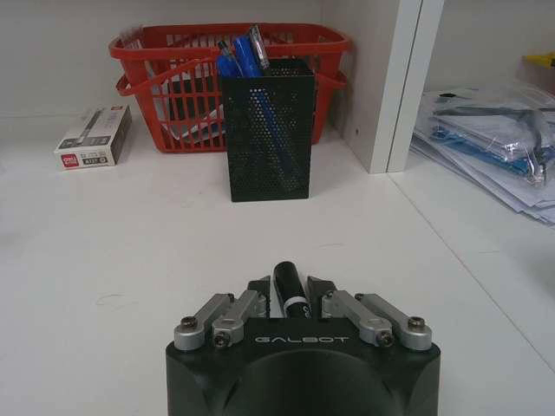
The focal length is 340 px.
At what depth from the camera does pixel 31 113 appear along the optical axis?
1.623 feet

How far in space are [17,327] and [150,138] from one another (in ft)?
0.91

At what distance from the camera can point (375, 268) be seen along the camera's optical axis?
0.24m

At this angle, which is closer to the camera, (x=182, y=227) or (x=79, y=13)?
(x=182, y=227)

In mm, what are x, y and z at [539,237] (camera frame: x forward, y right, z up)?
(268, 212, -22)

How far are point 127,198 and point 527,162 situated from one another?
1.231ft

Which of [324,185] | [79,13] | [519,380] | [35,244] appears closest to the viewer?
[519,380]

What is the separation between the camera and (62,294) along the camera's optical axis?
0.22 meters

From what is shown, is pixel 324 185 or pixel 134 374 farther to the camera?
pixel 324 185

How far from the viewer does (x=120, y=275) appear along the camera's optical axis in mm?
236

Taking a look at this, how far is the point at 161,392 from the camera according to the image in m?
0.17

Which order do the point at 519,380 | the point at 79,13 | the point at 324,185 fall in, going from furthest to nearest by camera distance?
the point at 79,13, the point at 324,185, the point at 519,380

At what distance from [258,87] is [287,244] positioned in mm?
120

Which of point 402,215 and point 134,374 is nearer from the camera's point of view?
point 134,374

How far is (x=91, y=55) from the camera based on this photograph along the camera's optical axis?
46.3cm

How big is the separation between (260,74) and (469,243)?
0.682 feet

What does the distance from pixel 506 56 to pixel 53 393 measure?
70.2 centimetres

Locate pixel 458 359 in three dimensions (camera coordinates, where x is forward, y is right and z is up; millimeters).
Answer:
(185, 102, -82)

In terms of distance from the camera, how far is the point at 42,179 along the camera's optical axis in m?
0.34

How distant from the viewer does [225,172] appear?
0.35m

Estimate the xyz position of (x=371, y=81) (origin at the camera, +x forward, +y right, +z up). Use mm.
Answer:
(328, 96, 125)

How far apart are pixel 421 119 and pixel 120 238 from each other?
34.4 cm

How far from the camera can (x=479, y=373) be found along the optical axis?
178 mm
